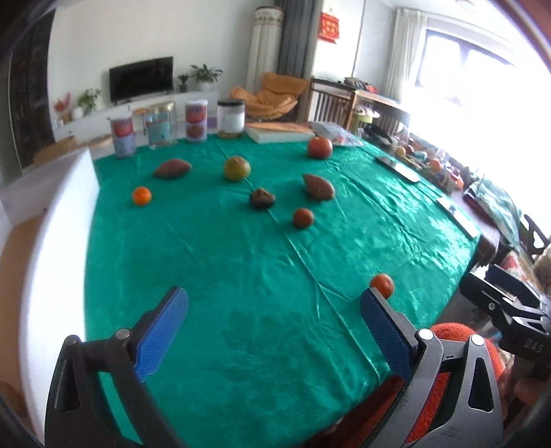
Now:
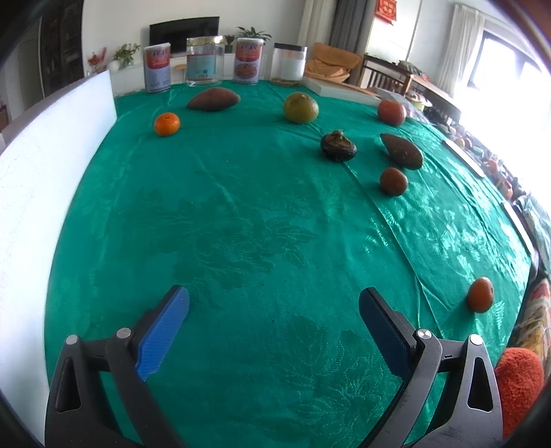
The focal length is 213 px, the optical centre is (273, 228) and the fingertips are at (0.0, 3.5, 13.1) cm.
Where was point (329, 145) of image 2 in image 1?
[255, 200]
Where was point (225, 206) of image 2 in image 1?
[189, 255]
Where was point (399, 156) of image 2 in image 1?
[314, 193]
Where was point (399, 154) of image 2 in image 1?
[314, 192]
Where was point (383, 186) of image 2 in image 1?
[295, 222]
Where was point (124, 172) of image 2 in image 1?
[120, 236]
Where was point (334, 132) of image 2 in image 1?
[257, 190]
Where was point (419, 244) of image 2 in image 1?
[322, 259]
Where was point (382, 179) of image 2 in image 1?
[294, 218]
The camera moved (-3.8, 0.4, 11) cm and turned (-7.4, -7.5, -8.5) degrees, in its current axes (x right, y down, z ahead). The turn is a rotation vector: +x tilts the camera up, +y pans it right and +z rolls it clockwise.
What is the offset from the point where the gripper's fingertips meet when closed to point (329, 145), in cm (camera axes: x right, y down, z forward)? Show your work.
Same point in image 1: (255, 200)
Lens distortion: too large to triangulate
Depth by eye ≈ 21.8 cm
Right of the camera ≈ 6.3 cm
Down from the camera ≈ -9.2 cm
Offset = (right, down, depth) - fingertips = (6.3, -9.2, 21.8) - (0.0, 3.5, 13.1) = (6.3, -12.7, 8.7) cm
If I closed now, would that point be between the fingertips? no
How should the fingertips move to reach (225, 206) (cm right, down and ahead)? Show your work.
Same point in image 1: (189, 255)
Lens distortion: too large to triangulate
Depth by eye ≈ 16.2 cm
Right of the camera = (x - centre x) · depth / focal length = (225 - 273) · 16.2 / 213 = -3.7 cm
Down from the camera = (y - centre y) · depth / focal length = (206 - 228) · 16.2 / 213 = -1.7 cm
Offset = (right, down, depth) - fingertips = (-3.7, -1.7, 16.2) - (0.0, 3.5, 13.1) = (-3.7, -5.2, 3.1) cm
If I closed now, would that point be between the fingertips? no
